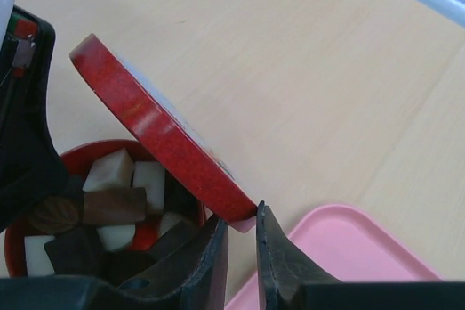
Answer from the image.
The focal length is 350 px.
Input: Suppose a depth sensor read the dark chocolate seen at (121, 206) as exactly as far away as the lid seen at (148, 115), and the reading for the lid seen at (148, 115) was accurate. Was the reading for the dark chocolate seen at (121, 206) too low or too high?
Output: Too low
Input: To centre the dark chocolate seen at (121, 206) in the shot, which way should the camera pan, left or right?
Output: Left
